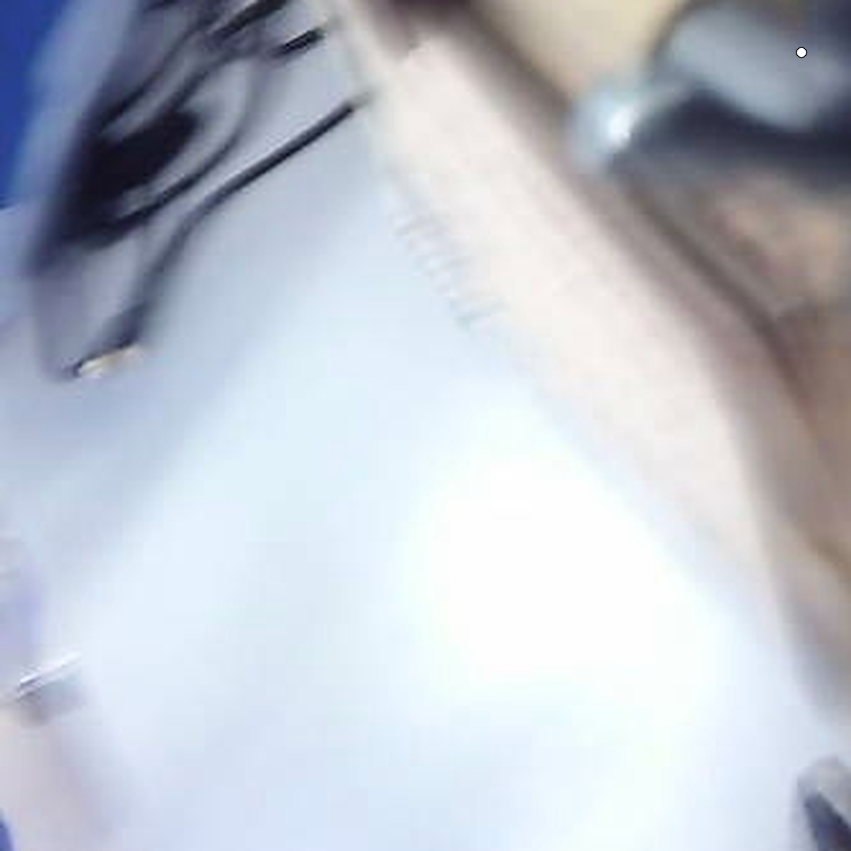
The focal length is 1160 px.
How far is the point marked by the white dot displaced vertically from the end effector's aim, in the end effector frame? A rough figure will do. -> Up by 55 mm
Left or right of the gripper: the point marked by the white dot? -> Right
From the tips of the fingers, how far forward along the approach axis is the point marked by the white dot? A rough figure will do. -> 26 mm
